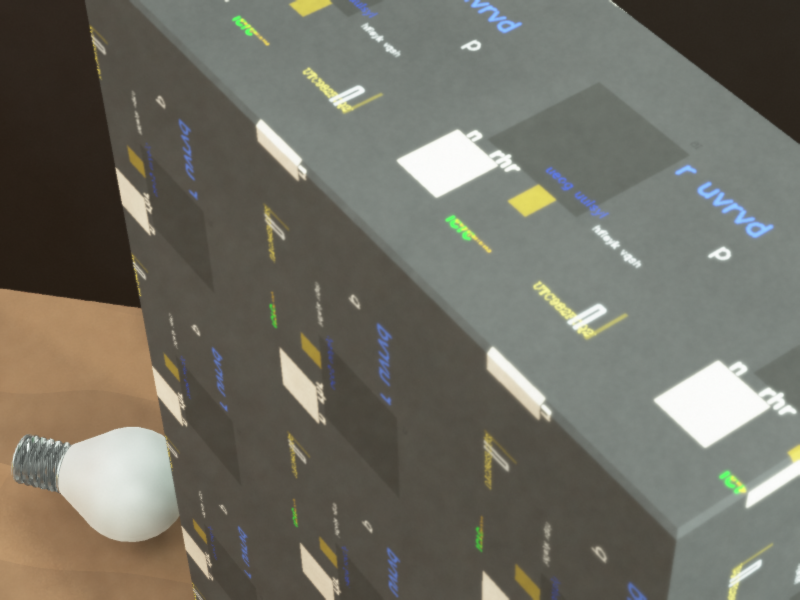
What's the range from the camera to the bulb located at (x=106, y=479)?
a) 149 mm
b) 319 mm
c) 468 mm
d) 218 mm
c

Please report the distance between the lens and the point at (x=107, y=79).
a) 177 mm
b) 313 mm
c) 100 mm
b

Is the point at (x=58, y=583) further away from the camera than the point at (x=621, y=369)?
a) Yes
b) No
a

Find the depth of the point at (x=346, y=575).
a) 137 mm
b) 503 mm
c) 326 mm
d) 211 mm
c

Report the depth value at the point at (x=400, y=501).
a) 286 mm
b) 609 mm
c) 417 mm
a

How far off is the point at (x=321, y=189) from whoever took this picture?
a) 256 mm
b) 124 mm
c) 60 mm
a

camera to the point at (x=245, y=473) distance pls
a) 213 mm
b) 350 mm
b

Can you measure the point at (x=400, y=501) to the bulb located at (x=106, y=479)?
a) 198 mm
b) 409 mm
a

